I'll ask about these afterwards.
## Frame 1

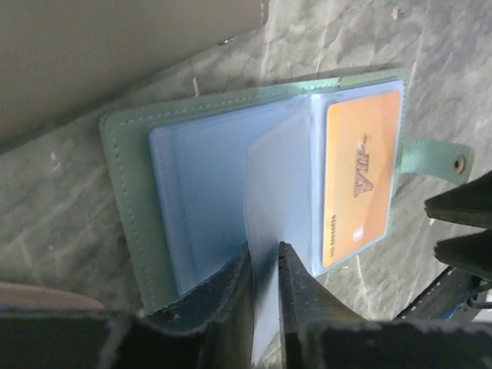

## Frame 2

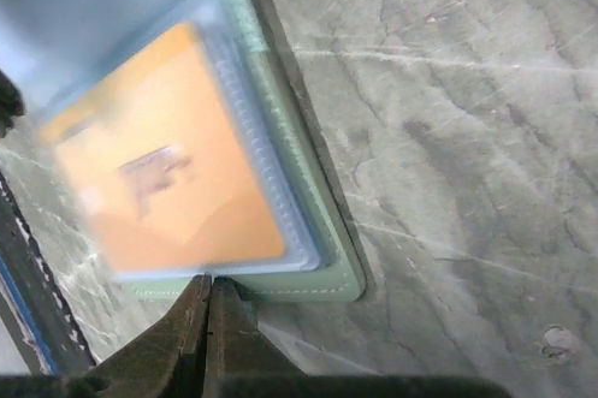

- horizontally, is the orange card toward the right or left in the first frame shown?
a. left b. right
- b
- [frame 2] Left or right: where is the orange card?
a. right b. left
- b
